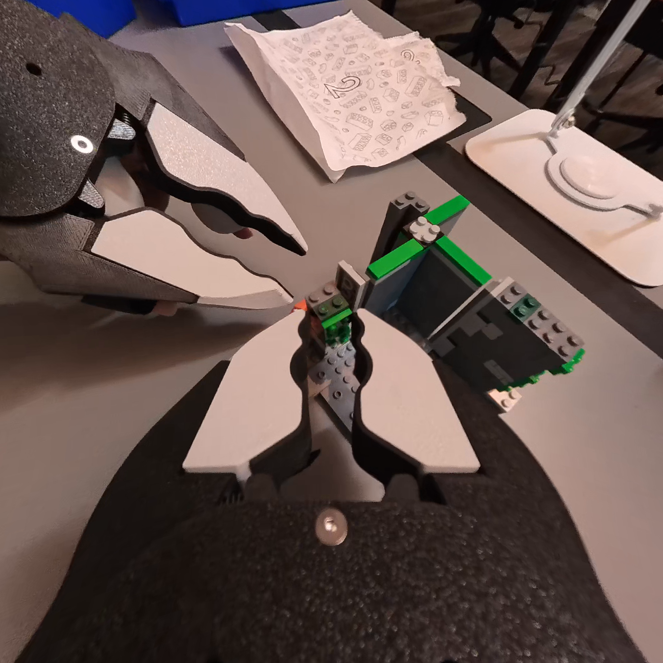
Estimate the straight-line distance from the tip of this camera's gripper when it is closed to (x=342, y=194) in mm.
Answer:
161

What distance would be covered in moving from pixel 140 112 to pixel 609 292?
34.0 centimetres

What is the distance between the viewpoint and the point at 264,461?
6.5cm

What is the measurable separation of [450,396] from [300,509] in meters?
0.052

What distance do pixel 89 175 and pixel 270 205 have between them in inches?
2.88

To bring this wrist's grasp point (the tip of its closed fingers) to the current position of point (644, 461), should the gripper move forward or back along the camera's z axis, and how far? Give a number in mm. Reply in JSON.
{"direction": "forward", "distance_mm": 34}

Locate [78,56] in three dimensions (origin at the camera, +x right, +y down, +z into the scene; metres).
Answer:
(-0.089, -0.096, 0.097)

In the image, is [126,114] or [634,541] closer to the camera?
[126,114]

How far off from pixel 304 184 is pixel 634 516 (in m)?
0.331

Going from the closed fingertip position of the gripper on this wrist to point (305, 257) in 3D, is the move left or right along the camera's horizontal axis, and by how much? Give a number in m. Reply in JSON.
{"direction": "left", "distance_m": 0.021}

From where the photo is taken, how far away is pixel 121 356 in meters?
0.175

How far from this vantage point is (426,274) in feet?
0.517

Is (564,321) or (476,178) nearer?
(564,321)

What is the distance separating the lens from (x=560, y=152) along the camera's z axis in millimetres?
303

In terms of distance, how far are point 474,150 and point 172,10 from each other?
40.3 centimetres

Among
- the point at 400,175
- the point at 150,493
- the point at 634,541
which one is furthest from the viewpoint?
the point at 400,175

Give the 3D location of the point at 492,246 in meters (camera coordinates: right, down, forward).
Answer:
(0.142, -0.075, 0.245)

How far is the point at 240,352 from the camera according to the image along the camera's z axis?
0.323ft

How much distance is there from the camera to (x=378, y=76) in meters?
0.311

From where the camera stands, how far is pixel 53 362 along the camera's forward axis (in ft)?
0.558

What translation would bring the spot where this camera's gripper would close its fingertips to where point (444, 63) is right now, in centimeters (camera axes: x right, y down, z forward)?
(15.4, -35.6, 23.5)

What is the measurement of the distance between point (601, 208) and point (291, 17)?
469 millimetres

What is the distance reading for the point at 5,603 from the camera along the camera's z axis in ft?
0.410

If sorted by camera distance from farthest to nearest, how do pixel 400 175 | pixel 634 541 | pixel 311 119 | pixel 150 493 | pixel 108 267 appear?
1. pixel 400 175
2. pixel 311 119
3. pixel 634 541
4. pixel 108 267
5. pixel 150 493

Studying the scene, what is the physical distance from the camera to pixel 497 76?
1.839 m

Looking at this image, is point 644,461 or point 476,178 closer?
point 644,461

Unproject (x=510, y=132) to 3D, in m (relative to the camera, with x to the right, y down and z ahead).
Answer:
(0.204, -0.227, 0.317)
